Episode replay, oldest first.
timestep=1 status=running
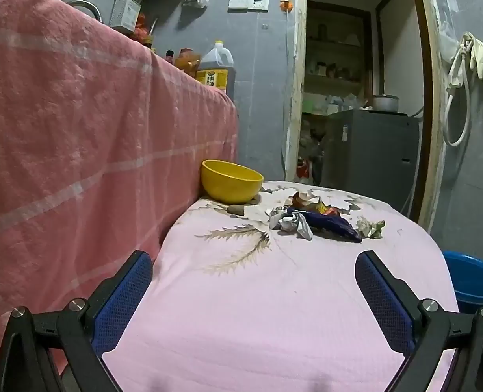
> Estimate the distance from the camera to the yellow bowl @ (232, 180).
463 mm
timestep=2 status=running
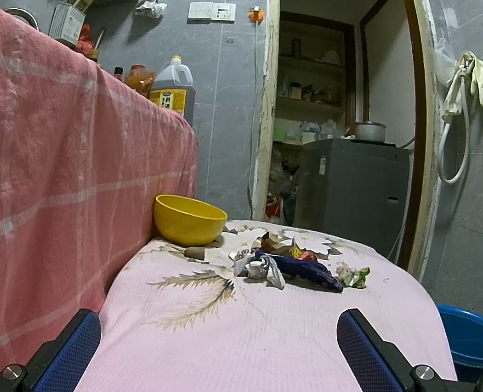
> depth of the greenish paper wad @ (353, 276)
356 mm
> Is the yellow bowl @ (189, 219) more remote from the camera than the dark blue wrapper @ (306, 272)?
Yes
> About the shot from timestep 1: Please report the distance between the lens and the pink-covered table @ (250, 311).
200 mm
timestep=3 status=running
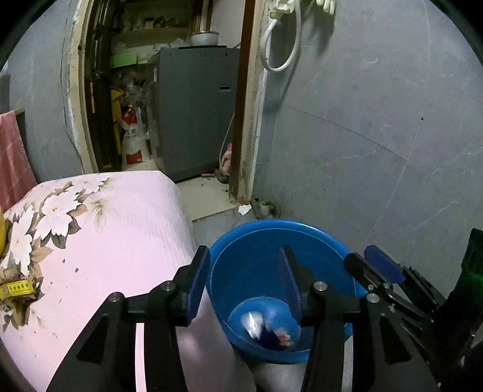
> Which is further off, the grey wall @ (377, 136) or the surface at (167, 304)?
The grey wall @ (377, 136)
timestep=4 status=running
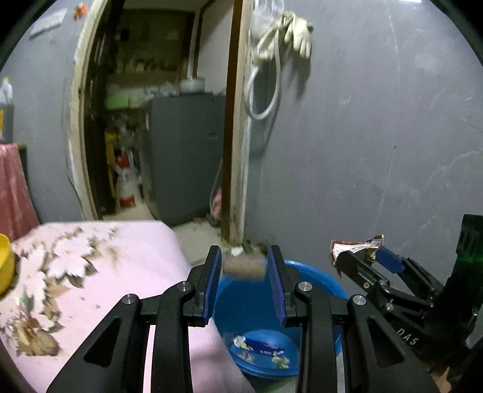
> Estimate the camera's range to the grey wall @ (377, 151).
450 mm
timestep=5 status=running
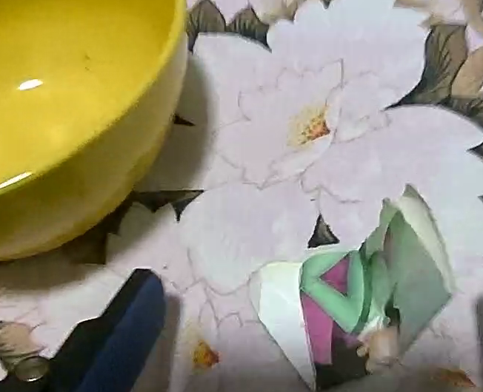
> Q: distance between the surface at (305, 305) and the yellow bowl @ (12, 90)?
156 mm
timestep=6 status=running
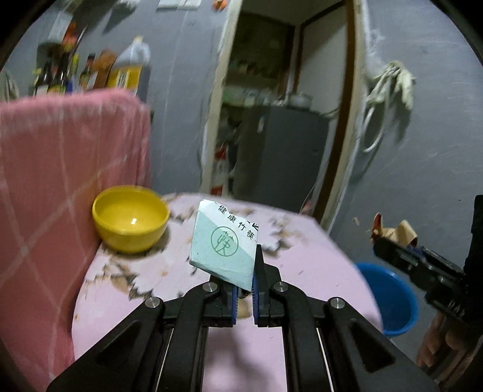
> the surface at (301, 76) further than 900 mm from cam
Yes
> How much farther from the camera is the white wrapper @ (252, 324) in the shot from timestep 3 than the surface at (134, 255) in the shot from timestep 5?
257 mm
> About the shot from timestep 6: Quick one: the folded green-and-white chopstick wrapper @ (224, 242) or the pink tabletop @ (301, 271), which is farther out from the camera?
The pink tabletop
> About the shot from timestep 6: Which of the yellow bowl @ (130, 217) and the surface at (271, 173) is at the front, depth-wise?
The yellow bowl @ (130, 217)
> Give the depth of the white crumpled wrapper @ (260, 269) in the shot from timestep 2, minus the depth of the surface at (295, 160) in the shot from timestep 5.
172 mm
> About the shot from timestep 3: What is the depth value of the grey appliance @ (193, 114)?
941 mm
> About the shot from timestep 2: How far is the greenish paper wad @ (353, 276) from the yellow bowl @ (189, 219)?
267 mm
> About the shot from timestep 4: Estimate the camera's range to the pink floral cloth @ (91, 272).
185 mm
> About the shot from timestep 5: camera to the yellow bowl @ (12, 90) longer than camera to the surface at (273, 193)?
Yes
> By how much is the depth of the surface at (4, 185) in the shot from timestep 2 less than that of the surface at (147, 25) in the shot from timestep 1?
714 mm
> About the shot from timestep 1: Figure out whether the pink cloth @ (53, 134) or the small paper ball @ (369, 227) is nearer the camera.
The pink cloth
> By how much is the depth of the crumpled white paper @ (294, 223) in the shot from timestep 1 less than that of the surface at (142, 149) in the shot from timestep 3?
1001 mm
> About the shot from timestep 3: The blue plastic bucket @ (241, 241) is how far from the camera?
338 mm
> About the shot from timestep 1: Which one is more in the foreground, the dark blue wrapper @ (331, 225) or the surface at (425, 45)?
The dark blue wrapper @ (331, 225)
